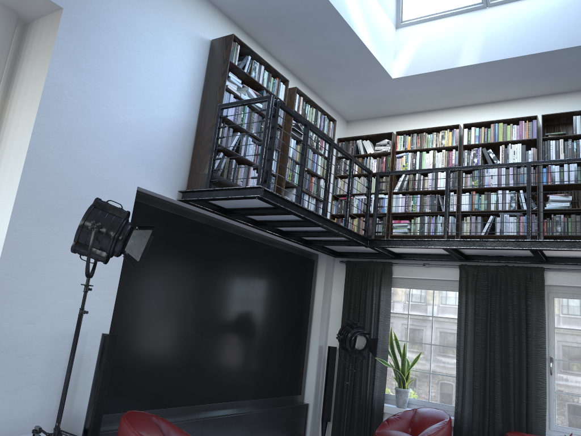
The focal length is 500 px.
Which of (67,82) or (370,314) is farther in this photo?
(370,314)

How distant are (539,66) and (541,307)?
268cm

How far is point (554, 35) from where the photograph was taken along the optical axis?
17.4 ft

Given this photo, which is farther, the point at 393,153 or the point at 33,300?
the point at 393,153

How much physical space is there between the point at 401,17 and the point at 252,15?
2.10m

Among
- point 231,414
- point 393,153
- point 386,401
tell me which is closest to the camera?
point 231,414

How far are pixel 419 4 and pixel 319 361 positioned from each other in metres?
4.74

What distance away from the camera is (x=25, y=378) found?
11.2 ft

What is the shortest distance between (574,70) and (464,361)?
352 cm

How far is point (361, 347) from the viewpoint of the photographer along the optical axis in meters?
5.95

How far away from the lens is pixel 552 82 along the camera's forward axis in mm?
5915

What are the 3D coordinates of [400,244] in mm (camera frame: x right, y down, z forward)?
(1256, 532, 5750)

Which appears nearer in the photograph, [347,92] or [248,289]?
[248,289]

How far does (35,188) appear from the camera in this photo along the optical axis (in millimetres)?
3521

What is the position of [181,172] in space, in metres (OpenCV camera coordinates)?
(-1.02, -0.24, 4.72)

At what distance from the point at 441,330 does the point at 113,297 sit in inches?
161

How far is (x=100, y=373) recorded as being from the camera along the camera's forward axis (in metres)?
3.66

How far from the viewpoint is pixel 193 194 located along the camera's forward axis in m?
4.59

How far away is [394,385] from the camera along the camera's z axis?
6426 millimetres

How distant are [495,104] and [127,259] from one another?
16.2ft

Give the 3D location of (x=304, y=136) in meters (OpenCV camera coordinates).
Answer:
(0.14, -0.59, 4.85)

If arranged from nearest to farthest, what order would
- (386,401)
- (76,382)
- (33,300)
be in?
(33,300) → (76,382) → (386,401)

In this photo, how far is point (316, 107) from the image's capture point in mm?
6392
